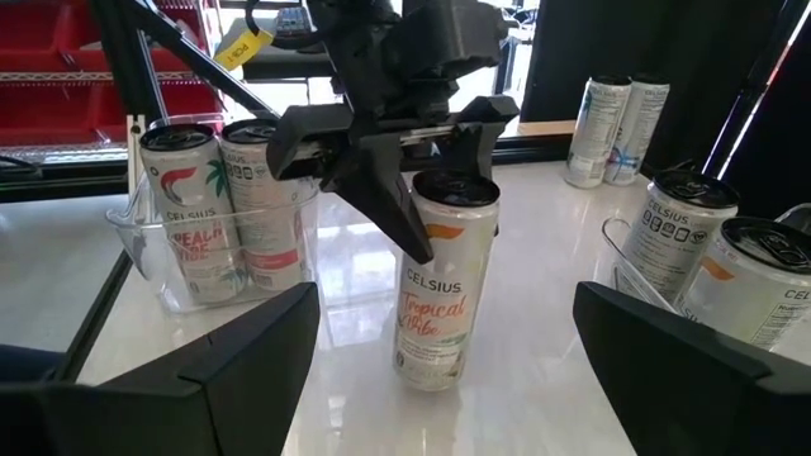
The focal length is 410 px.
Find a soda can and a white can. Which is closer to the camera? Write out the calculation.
Soda can: pixel (606, 94), depth ≈ 54.7 cm
White can: pixel (691, 203), depth ≈ 27.5 cm
Compare the depths: 27.5 < 54.7
Closer: white can
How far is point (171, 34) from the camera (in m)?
0.477
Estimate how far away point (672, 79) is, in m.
0.924
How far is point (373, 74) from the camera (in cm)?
24.8
